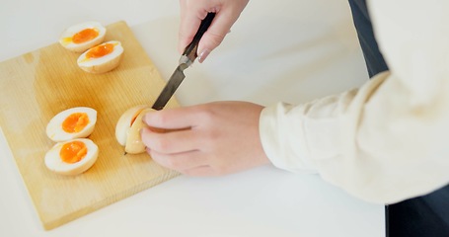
### Work out how long the halved boiled egg at 72,156 is. Answer in cm.
5.3

### Report the depth value at the dark knife handle at 197,38. Answer in cm.
81.7

